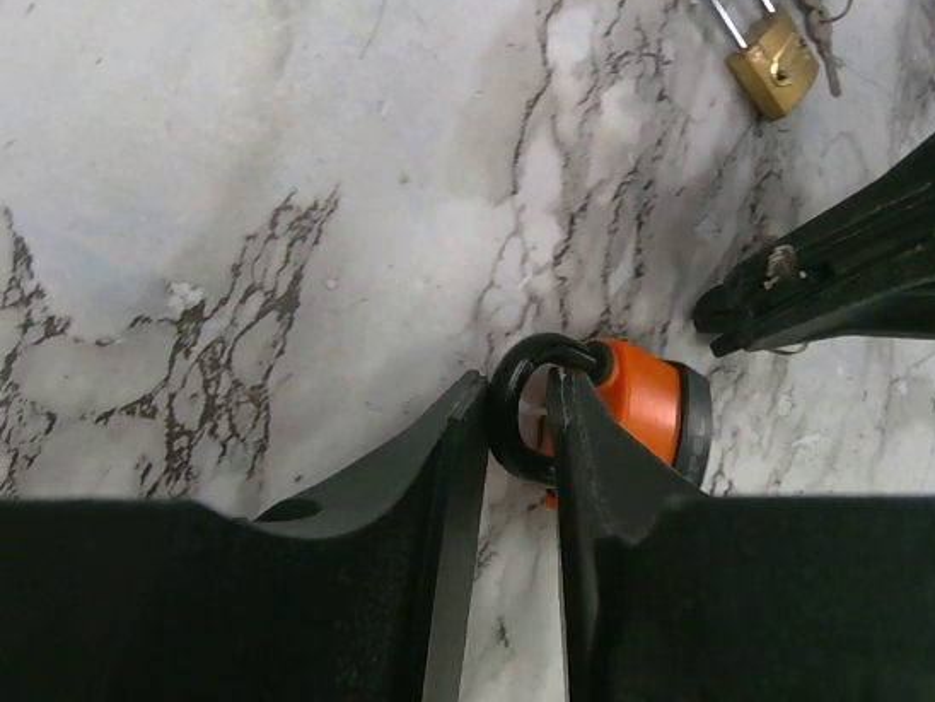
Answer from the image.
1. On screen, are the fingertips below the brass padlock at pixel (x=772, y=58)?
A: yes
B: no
A
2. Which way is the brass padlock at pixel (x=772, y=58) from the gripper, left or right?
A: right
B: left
A
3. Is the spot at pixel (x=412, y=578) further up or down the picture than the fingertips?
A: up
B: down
B
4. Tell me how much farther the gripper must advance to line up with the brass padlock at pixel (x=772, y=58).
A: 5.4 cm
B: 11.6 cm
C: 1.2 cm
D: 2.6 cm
B
